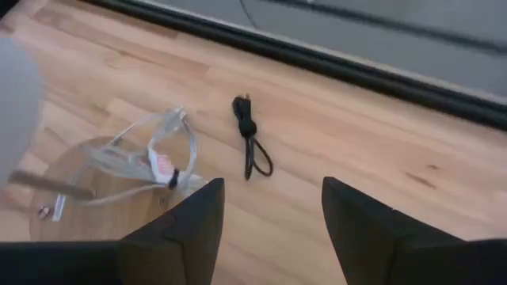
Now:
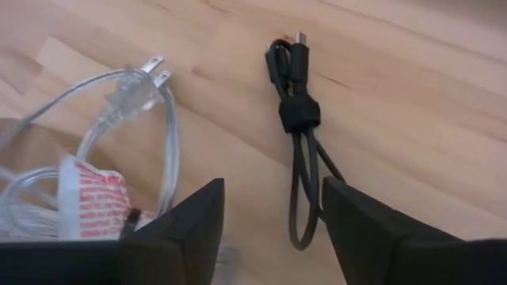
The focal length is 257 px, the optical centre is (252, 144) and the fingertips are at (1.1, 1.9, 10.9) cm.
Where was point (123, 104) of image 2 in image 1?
[167, 126]
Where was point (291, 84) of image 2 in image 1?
[244, 115]
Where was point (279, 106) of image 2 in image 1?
[238, 126]
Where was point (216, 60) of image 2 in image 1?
[208, 106]
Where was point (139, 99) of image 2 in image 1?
[174, 124]
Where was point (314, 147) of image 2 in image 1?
[254, 142]
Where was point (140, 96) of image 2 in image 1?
[175, 122]
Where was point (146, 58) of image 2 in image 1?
[171, 106]
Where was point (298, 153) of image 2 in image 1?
[247, 145]
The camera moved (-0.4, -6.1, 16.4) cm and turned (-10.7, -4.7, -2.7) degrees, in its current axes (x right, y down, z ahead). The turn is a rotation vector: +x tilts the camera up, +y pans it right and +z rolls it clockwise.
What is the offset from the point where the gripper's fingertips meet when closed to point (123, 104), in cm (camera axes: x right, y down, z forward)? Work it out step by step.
In image 1: (167, 126)
Lens distortion: small
With the camera's turn undone = (167, 126) rotated by (10.7, 4.7, 2.7) degrees = (190, 74)
Disparity in x = 190 - 123 = 67 px
Pixels from centre = 190 - 252 = -62 px
Depth = (focal length * move right - pixels from centre * move ahead) / disparity = (257 * (-0.4) - (-62) * 16.4) / 67 = (-102.8 - (-1016.8)) / 67 = 914 / 67 = 13.6 cm
Right of the camera = (x - centre x) * depth / focal length = (123 - 252) * 13.6 / 257 = -6.8 cm
Down from the camera = (y - centre y) * depth / focal length = (104 - 144) * 13.6 / 257 = -2.1 cm
Offset = (right, down, depth) - fingertips = (-6.8, -2.1, 13.6) - (1.1, 1.9, 10.9) = (-7.9, -4.0, 2.7) cm
Between the fingers? no
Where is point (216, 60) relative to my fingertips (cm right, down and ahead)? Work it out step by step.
In image 1: (208, 106)
Lens distortion: small
With the camera's turn undone = (208, 106) rotated by (10.7, 4.7, 2.7) degrees = (231, 54)
Disparity in x = 231 - 216 = 15 px
Pixels from centre = 231 - 252 = -21 px
Depth = (focal length * move right - pixels from centre * move ahead) / disparity = (257 * (-0.4) - (-21) * 16.4) / 15 = (-102.8 - (-344.4)) / 15 = 241.6 / 15 = 16.1 cm
Right of the camera = (x - centre x) * depth / focal length = (216 - 252) * 16.1 / 257 = -2.3 cm
Down from the camera = (y - centre y) * depth / focal length = (60 - 144) * 16.1 / 257 = -5.3 cm
Offset = (right, down, depth) - fingertips = (-2.3, -5.3, 16.1) - (1.1, 1.9, 10.9) = (-3.4, -7.2, 5.2) cm
Between the fingers? no
